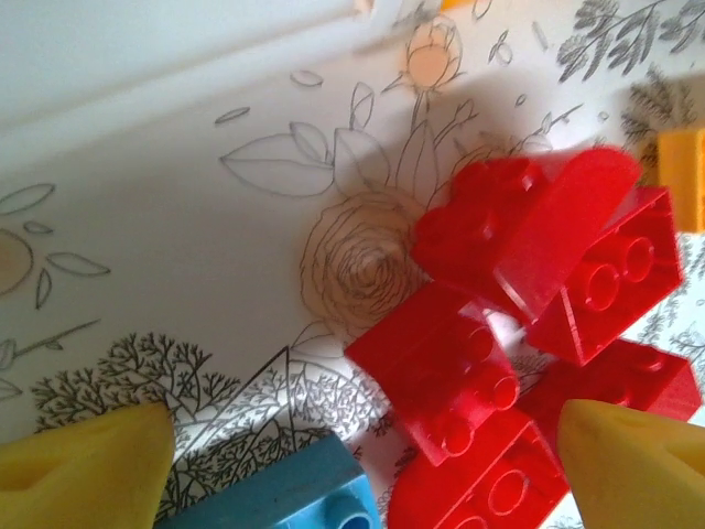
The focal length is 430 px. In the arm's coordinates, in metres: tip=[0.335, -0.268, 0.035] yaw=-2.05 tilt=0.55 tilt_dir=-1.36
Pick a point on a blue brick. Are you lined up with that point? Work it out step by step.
Blue brick: pixel (292, 497)
Going straight down, the gripper lands at: (332, 391)
Error right in the image ~ -0.015 m
Error up in the image ~ -0.016 m
Image right, in the arm's axes = (cos(yaw), sin(yaw)) = (cos(-2.05), sin(-2.05)) = (-0.461, -0.887)
Image up, in the arm's axes = (-sin(yaw), cos(yaw)) = (0.887, -0.461)
Move = error right * image right + error up * image up = -0.015 * (-0.461, -0.887) + (-0.016) * (0.887, -0.461) = (-0.007, 0.021) m
Target = tip + move = (0.335, -0.268) + (-0.007, 0.021) = (0.328, -0.247) m
Length of the move = sqrt((-0.007)**2 + 0.021**2) = 0.022 m
Lined up (within 0.02 m)? 0.022 >= 0.02, so no
